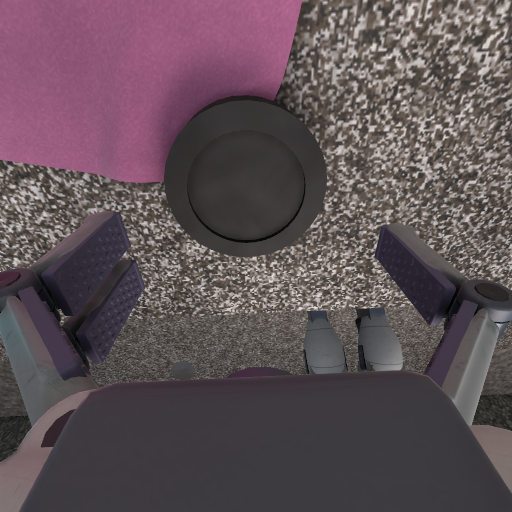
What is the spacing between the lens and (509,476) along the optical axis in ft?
0.108

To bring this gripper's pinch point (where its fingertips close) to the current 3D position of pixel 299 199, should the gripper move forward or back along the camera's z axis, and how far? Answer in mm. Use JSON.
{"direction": "forward", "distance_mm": 58}

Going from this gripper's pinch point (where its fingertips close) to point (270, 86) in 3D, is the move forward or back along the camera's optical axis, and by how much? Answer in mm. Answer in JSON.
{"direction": "forward", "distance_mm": 37}

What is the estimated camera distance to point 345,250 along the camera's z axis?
0.248 meters

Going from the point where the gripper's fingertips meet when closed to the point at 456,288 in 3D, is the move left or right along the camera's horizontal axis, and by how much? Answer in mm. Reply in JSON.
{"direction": "right", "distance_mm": 70}

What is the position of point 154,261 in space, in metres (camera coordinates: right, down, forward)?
(-0.095, 0.005, 0.250)

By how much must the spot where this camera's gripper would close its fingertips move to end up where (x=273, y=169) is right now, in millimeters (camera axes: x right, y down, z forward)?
(12, -52, 44)

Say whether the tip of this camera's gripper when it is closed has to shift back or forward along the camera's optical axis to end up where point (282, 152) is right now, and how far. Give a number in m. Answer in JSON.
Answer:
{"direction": "forward", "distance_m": 0.038}

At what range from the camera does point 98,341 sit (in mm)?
101

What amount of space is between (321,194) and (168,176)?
10.4 cm

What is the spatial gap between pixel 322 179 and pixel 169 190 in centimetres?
10.3

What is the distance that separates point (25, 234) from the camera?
0.760 feet

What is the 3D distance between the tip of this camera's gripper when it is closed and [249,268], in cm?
12.5

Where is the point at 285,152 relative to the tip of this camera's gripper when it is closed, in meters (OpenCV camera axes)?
(0.019, -0.061, 0.038)

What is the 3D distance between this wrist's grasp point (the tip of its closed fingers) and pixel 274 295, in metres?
0.151

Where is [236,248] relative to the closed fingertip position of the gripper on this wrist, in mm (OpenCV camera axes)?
(-15, -1, 76)

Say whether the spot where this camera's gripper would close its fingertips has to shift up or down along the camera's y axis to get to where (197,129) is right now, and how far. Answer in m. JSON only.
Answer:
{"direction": "up", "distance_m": 0.070}

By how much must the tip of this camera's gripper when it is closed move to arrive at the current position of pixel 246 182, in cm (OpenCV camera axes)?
(-0.6, -4.5, 4.8)

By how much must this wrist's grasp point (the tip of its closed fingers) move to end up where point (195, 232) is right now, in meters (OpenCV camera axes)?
(-0.045, -0.013, 0.066)

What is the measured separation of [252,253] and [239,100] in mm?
106
